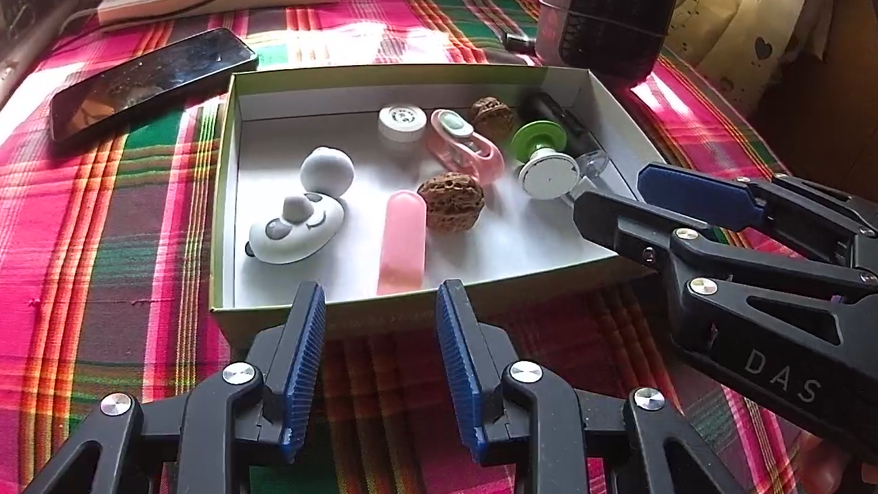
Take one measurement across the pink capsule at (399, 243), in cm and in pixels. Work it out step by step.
True span ~ 1.8 cm
Opposite edges: (382, 241), (425, 246)
Apparent span = sqrt((425 - 382)**2 + (246 - 241)**2) = 43 px
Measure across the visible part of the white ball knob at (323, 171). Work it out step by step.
True span ~ 2.6 cm
Opposite edges: (300, 169), (354, 175)
Apparent span = sqrt((354 - 300)**2 + (175 - 169)**2) = 54 px
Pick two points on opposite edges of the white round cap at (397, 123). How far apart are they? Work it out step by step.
True span ~ 2.7 cm
Opposite edges: (378, 123), (426, 123)
Apparent span = 426 - 378 = 48 px
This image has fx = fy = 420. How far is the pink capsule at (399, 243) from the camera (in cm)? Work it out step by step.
Depth = focal length * true span / apparent span = 420 * 1.8 / 43 = 17.6 cm
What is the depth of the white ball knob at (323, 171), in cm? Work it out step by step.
Depth = focal length * true span / apparent span = 420 * 2.6 / 54 = 20.2 cm
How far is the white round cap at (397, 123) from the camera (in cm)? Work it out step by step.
Depth = focal length * true span / apparent span = 420 * 2.7 / 48 = 23.6 cm
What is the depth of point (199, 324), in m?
0.159
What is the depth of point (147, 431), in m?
0.062
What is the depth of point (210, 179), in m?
0.215
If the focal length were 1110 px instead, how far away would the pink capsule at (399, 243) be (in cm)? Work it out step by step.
Depth = focal length * true span / apparent span = 1110 * 1.8 / 43 = 46.5 cm
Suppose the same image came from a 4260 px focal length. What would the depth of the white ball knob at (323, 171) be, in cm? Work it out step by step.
Depth = focal length * true span / apparent span = 4260 * 2.6 / 54 = 205.1 cm
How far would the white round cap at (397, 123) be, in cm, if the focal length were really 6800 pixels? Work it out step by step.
Depth = focal length * true span / apparent span = 6800 * 2.7 / 48 = 382.5 cm
